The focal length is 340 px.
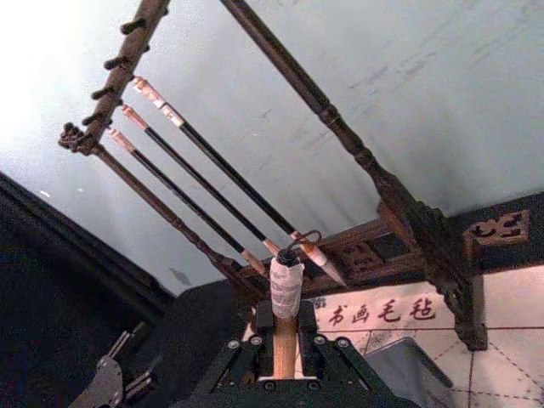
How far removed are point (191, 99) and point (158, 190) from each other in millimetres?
255

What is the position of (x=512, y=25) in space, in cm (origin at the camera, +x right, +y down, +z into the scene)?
(17.5, -12.9, 24.0)

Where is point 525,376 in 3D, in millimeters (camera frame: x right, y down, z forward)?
(165, 112, 215)

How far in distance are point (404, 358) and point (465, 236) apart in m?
0.148

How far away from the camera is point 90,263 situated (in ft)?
3.010

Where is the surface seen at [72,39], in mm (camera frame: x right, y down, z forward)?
(-267, -223, 448)

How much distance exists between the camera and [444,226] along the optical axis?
0.904ft

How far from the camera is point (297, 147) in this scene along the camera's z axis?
0.406 m

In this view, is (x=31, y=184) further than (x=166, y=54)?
Yes

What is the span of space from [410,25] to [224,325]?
522mm

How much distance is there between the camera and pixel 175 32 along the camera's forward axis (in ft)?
1.196

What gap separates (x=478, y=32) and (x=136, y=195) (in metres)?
0.614

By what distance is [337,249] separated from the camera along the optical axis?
1.019 feet

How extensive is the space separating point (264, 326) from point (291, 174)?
30.4 cm

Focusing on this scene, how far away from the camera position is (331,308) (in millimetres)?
408

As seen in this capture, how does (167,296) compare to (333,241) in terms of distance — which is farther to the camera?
(167,296)

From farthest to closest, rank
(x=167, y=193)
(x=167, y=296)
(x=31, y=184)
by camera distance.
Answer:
(x=167, y=296) > (x=31, y=184) > (x=167, y=193)

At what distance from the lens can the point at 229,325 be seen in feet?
1.907

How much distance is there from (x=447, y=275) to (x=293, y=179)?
23.5cm

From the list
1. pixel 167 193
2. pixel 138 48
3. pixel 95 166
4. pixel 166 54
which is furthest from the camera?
pixel 95 166

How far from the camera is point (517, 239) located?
286mm

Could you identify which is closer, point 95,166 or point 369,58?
point 369,58

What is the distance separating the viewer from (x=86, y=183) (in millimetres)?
731
